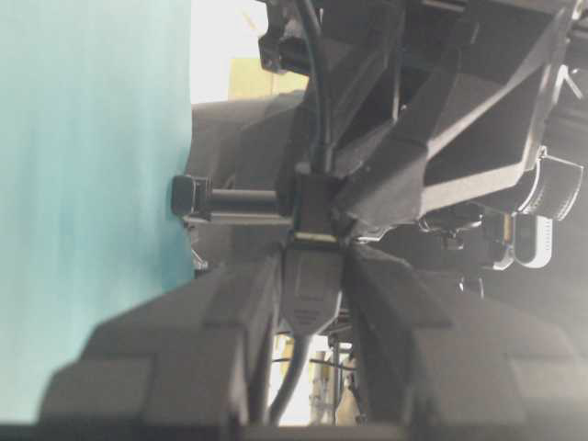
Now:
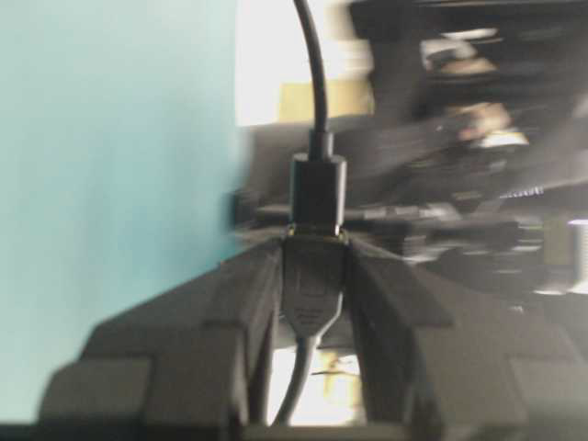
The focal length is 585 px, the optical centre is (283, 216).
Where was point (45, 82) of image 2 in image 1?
out of view
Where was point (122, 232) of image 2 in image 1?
[57, 228]
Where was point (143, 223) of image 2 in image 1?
[81, 217]
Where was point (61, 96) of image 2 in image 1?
out of view
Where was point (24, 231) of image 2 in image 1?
out of view
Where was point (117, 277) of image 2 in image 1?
[53, 275]
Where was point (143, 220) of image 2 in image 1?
[80, 213]
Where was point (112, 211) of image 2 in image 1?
[44, 206]
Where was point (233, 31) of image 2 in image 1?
[172, 12]
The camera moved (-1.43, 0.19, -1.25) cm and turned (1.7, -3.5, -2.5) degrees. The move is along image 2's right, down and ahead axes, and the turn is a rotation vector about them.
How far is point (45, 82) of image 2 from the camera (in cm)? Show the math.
Same point in image 1: out of view, so can't triangulate
Estimated depth ≈ 32.0 cm
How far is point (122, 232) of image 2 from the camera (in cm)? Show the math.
Same point in image 1: (57, 228)
Lens distortion: small
With the camera's turn undone = (57, 228) rotated by (-1.7, 3.5, 2.5) degrees = (96, 236)
Disparity in x = 96 - 122 = -26 px
Pixels from centre = 96 - 283 = -187 px
Depth = (focal length · move right - pixels from centre · move ahead) / disparity = (585 · (-1.43) - (-187) · (-1.25)) / (-26) = (-836.55 - 233.75) / (-26) = -1070.3 / (-26) = 41.2 cm
